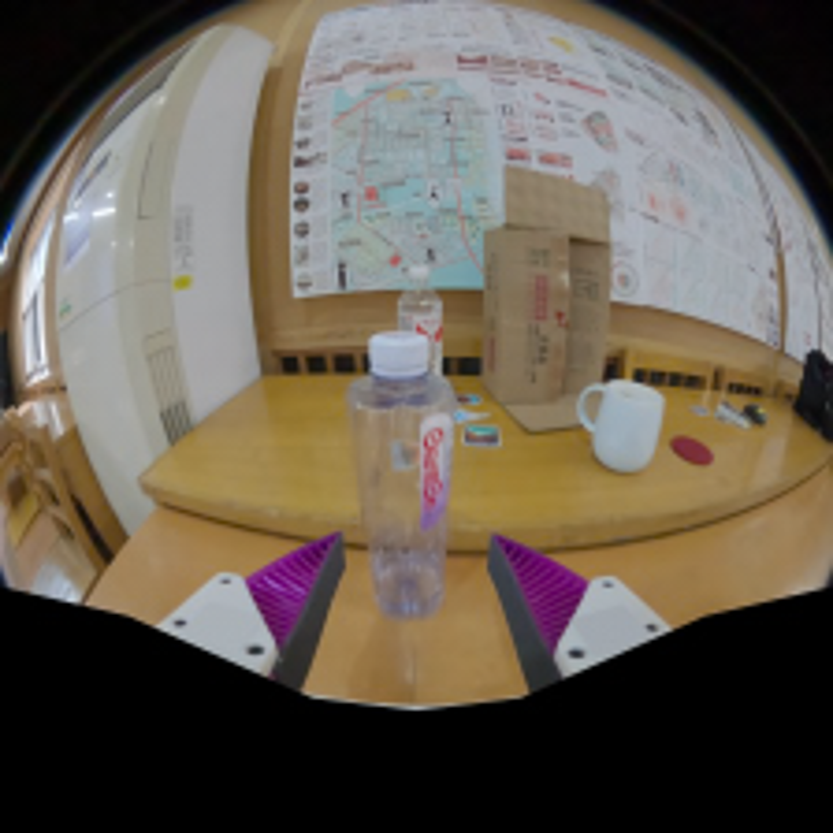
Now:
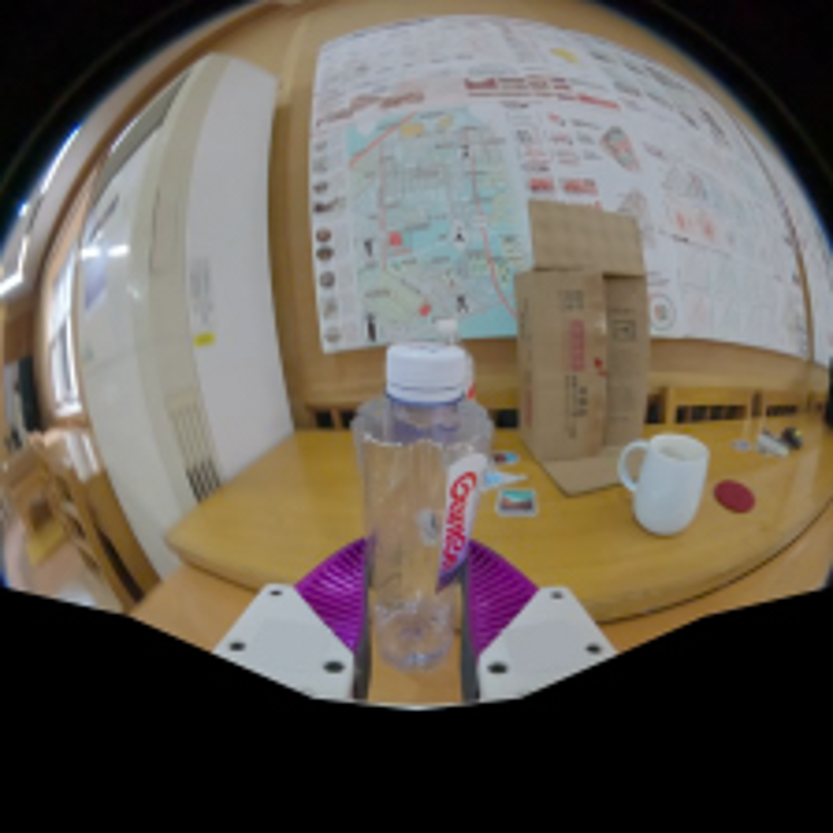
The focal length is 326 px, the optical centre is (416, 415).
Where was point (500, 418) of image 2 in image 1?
[463, 366]
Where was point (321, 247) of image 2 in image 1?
[298, 198]
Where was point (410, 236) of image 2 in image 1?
[386, 191]
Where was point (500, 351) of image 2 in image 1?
[466, 303]
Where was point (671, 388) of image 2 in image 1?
[630, 351]
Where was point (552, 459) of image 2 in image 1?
[512, 402]
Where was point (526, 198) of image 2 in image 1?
[502, 165]
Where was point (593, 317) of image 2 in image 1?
[557, 274]
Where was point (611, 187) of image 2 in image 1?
[586, 163]
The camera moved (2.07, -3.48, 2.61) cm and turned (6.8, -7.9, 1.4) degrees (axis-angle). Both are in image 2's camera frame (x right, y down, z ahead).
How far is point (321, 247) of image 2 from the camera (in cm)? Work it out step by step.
Same point in image 1: (298, 198)
Lens distortion: too large to triangulate
Estimated depth ≈ 66.1 cm
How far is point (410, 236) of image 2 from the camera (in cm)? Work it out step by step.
Same point in image 1: (386, 191)
Lens distortion: too large to triangulate
Estimated depth ≈ 62.0 cm
